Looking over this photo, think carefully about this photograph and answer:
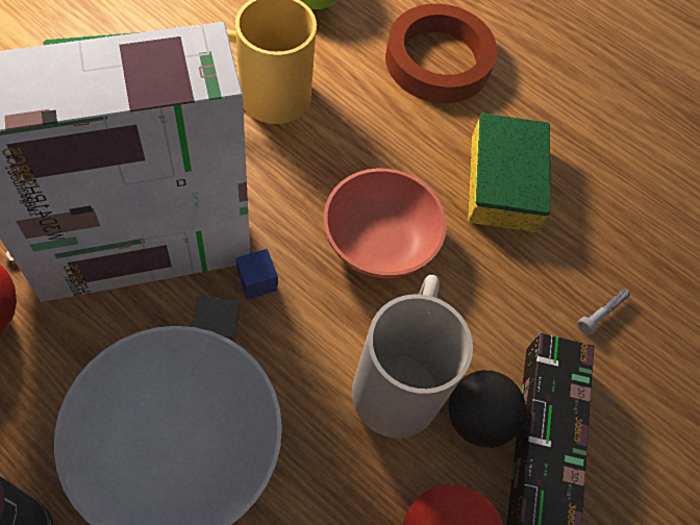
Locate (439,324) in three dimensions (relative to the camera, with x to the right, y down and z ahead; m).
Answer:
(0.062, 0.044, 0.542)

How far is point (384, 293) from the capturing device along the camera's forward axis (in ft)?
2.11

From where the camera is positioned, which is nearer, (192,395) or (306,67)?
(192,395)

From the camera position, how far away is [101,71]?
44.8 cm

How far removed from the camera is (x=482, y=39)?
0.75 metres

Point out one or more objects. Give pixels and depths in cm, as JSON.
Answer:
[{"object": "bolt", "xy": [601, 313], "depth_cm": 63.9}, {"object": "mug", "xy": [414, 358], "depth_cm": 61.2}, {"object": "cube", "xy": [217, 316], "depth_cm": 58.5}]

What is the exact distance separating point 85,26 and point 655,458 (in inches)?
25.17

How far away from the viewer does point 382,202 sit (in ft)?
2.21

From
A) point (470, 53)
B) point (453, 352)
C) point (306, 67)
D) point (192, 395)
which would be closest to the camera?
point (453, 352)

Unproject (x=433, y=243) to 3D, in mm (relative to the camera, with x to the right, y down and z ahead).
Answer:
(70, -16, 645)

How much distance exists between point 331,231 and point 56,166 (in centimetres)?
24.5

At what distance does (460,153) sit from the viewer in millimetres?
715

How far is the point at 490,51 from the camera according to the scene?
743mm

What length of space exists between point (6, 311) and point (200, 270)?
0.494 feet

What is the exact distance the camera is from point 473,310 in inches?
25.28

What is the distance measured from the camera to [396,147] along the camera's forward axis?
0.71 meters

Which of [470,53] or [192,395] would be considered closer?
[192,395]

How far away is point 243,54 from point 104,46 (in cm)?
20.4
